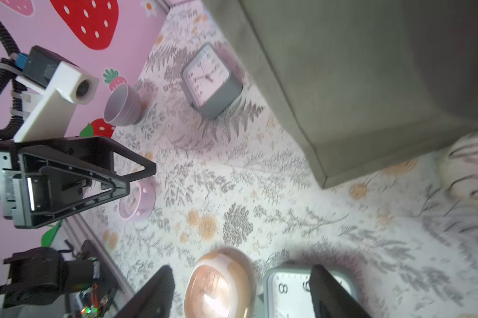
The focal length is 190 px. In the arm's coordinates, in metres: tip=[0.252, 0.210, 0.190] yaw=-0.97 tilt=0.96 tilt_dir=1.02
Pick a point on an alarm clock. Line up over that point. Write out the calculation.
Alarm clock: at (211, 87)
Going straight down, the gripper lands at: (315, 262)
Gap right in the picture ≈ -0.160 m
Gap up in the picture ≈ 0.304 m
Picture right, in the arm's axes = (cos(yaw), sin(yaw)) = (cos(-0.97), sin(-0.97)) = (0.565, -0.825)
Picture up, in the arm's axes = (-sin(yaw), cos(yaw)) = (0.825, 0.565)
Move = gap right × picture right + gap up × picture up = -0.160 × (0.565, -0.825) + 0.304 × (0.825, 0.565) = (0.160, 0.304) m
New position = tip + move = (0.252, 0.210) + (0.160, 0.304) = (0.412, 0.514) m
Length of the move = √(0.160² + 0.304²) = 0.344 m
Lined up before moving (within 0.02 m)? 0.344 ≥ 0.02, so no
